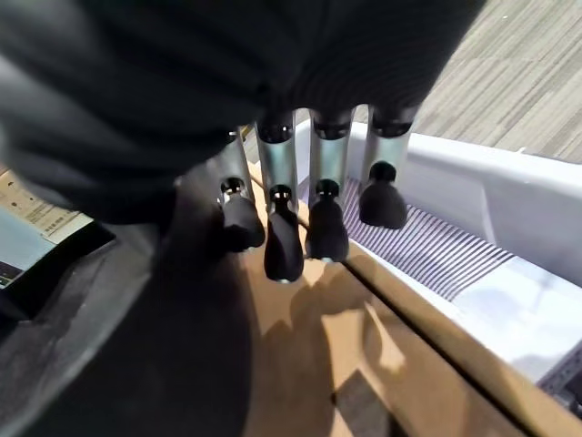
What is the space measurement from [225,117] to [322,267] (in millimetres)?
74

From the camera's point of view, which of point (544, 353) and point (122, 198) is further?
point (544, 353)

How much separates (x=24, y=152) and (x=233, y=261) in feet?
0.223

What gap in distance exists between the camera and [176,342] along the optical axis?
76 mm

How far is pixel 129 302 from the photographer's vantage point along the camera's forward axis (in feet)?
0.234

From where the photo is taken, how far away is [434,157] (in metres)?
0.217

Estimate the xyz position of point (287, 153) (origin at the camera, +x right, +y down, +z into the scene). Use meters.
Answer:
(0.004, -0.029, 0.104)

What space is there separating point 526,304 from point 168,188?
7.74 inches

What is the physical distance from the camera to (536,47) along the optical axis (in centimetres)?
79.4

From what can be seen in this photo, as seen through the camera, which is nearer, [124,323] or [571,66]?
[124,323]

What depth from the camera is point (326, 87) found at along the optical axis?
3.18 inches

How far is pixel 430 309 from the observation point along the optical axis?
94 millimetres

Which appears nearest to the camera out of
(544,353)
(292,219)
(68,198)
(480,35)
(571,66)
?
(68,198)

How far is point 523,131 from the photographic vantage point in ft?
2.259

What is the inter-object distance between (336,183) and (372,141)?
0.019m

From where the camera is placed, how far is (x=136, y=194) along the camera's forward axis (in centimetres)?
7.2

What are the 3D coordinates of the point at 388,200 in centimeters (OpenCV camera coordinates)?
(4.0, -1.1, 10.1)

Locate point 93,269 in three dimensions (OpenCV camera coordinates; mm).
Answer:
(-105, 21, 164)

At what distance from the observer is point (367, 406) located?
9.7cm

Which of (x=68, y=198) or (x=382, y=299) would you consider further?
(x=382, y=299)

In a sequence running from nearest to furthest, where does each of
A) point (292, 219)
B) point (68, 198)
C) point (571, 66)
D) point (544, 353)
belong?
point (68, 198) → point (292, 219) → point (544, 353) → point (571, 66)

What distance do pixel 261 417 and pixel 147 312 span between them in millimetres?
46
